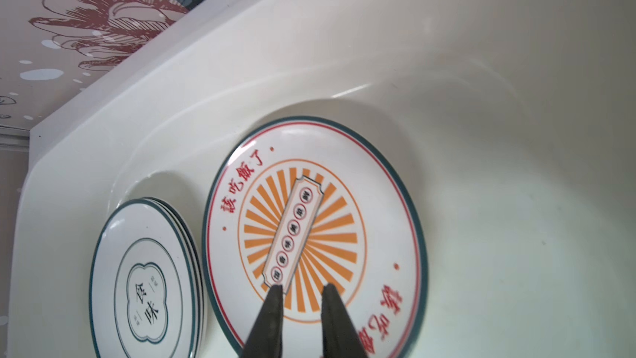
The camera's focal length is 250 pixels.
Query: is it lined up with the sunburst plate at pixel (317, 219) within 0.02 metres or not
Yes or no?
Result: No
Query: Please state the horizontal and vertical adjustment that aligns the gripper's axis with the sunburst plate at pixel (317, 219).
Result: Right by 1.4 centimetres, down by 3.8 centimetres
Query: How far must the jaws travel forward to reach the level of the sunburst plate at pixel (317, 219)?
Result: 8.4 centimetres
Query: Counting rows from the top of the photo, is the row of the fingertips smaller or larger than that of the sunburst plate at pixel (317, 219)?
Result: Larger
